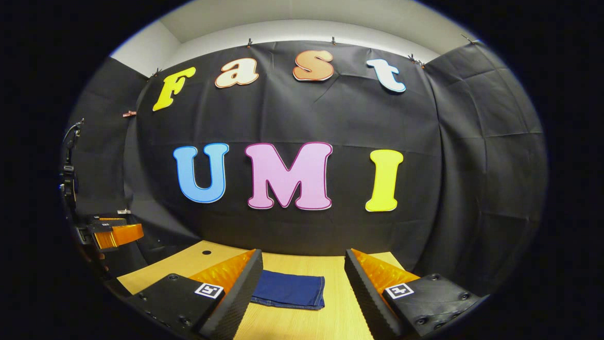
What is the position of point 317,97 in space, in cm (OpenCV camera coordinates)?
(7.0, -37.8, 69.3)

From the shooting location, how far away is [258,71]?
0.70 meters

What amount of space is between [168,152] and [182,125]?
17.6 centimetres

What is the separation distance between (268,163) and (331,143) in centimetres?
28.9

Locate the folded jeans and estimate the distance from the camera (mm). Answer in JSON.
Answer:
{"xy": [290, 291], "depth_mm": 447}

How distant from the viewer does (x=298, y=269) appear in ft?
2.09

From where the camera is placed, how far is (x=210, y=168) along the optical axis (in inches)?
27.74

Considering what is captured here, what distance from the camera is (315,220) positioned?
71.9 cm

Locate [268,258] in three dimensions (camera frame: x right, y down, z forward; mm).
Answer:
(-181, 526, 745)

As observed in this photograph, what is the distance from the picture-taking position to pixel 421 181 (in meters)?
0.68

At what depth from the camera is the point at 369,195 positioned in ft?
2.28

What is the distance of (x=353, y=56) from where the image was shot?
67.7 cm

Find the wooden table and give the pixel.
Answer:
(311,328)

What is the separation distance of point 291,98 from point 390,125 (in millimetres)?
483

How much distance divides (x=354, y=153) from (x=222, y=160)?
1.967 feet

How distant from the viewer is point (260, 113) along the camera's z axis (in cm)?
71.3
